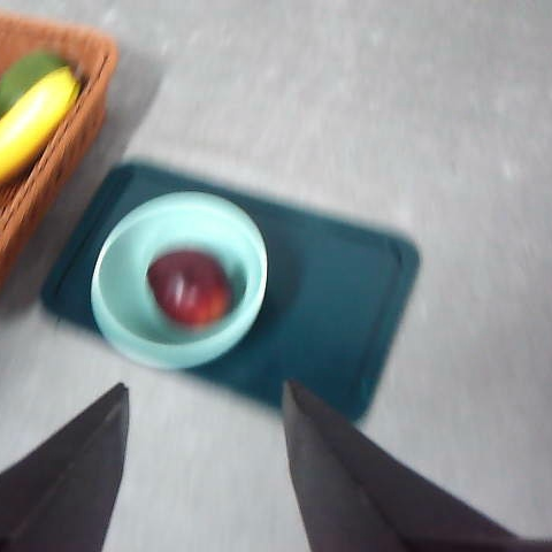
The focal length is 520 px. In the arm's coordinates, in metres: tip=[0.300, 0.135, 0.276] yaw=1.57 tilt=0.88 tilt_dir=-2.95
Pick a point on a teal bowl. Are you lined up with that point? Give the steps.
Teal bowl: at (183, 219)
Spot straight below the gripper: (288, 495)
Gap right in the picture ≈ -0.058 m
Gap up in the picture ≈ 0.181 m
Picture right, in the arm's axes = (cos(yaw), sin(yaw)) = (cos(1.57), sin(1.57)) = (0.001, 1.000)
Picture up, in the arm's axes = (-sin(yaw), cos(yaw)) = (-1.000, 0.001)
Move = gap right × picture right + gap up × picture up = -0.058 × (0.001, 1.000) + 0.181 × (-1.000, 0.001) = (-0.181, -0.058) m
Goal = tip + move = (0.300, 0.135) + (-0.181, -0.058) = (0.119, 0.077) m
Length of the move = √((-0.181)² + (-0.058)²) = 0.190 m
Lined up (within 0.02 m)? 0.190 ≥ 0.02, so no
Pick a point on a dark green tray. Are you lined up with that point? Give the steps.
Dark green tray: at (340, 276)
Spot straight below the gripper: (288, 495)
Gap right in the picture ≈ 0.050 m
Gap up in the picture ≈ 0.150 m
Picture right, in the arm's axes = (cos(yaw), sin(yaw)) = (cos(1.57), sin(1.57)) = (0.001, 1.000)
Picture up, in the arm's axes = (-sin(yaw), cos(yaw)) = (-1.000, 0.001)
Move = gap right × picture right + gap up × picture up = 0.050 × (0.001, 1.000) + 0.150 × (-1.000, 0.001) = (-0.150, 0.050) m
Goal = tip + move = (0.300, 0.135) + (-0.150, 0.050) = (0.150, 0.185) m
Length of the move = √((-0.150)² + 0.050²) = 0.158 m
Lined up (within 0.02 m)? 0.158 ≥ 0.02, so no
